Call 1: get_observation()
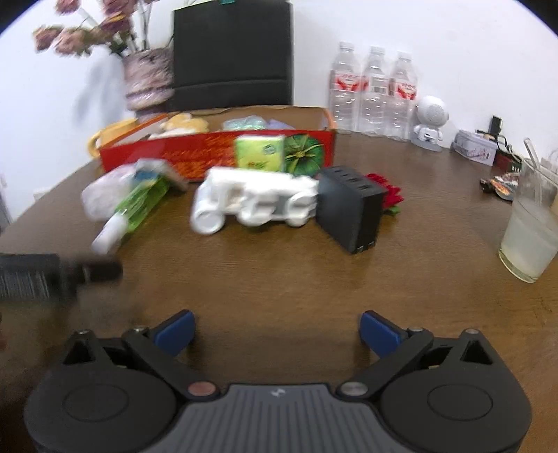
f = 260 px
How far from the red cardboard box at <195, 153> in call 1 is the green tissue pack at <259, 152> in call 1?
85 millimeters

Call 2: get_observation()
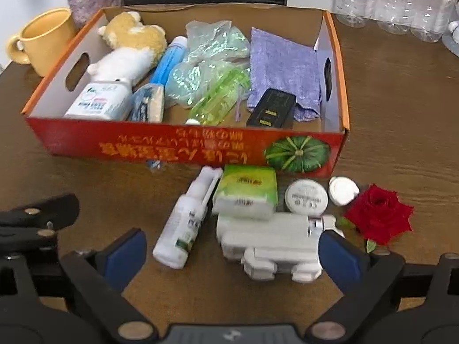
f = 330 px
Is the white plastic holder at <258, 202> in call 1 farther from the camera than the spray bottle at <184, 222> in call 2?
No

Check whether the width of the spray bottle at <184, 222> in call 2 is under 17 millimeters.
No

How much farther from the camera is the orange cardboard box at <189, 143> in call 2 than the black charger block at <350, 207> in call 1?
105 millimeters

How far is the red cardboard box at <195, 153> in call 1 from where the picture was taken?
283 millimeters

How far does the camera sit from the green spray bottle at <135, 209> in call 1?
231 millimeters

